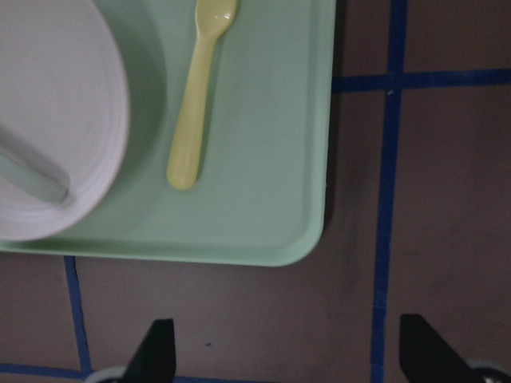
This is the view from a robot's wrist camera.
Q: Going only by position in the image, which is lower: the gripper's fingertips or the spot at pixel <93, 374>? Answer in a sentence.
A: In the image, the spot at pixel <93, 374> appears lower than the gripper's fingertips.
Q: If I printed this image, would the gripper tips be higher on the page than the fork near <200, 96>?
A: No.
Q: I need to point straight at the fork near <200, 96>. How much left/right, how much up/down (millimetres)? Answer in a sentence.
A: I'd say 51mm to the left and 112mm up.
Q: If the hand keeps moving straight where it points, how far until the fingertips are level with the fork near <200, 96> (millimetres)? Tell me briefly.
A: Approximately 96mm.
